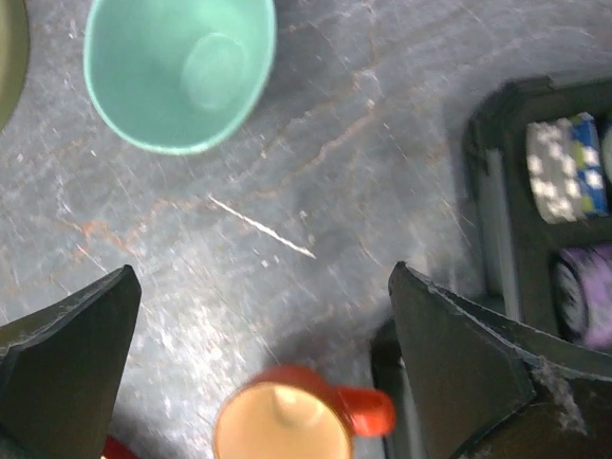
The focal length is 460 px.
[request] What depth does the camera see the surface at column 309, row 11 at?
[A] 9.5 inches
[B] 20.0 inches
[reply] [A] 9.5 inches
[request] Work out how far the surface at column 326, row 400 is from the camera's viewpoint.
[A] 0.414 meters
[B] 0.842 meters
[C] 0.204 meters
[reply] [C] 0.204 meters
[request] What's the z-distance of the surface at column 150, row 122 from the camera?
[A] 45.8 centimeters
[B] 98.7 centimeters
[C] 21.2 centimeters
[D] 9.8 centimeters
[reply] [C] 21.2 centimeters
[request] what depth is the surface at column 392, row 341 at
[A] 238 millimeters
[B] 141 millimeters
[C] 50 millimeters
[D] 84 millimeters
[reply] [A] 238 millimeters
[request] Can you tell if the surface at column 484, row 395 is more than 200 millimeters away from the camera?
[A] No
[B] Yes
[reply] [A] No
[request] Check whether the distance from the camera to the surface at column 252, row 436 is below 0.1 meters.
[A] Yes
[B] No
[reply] [B] No
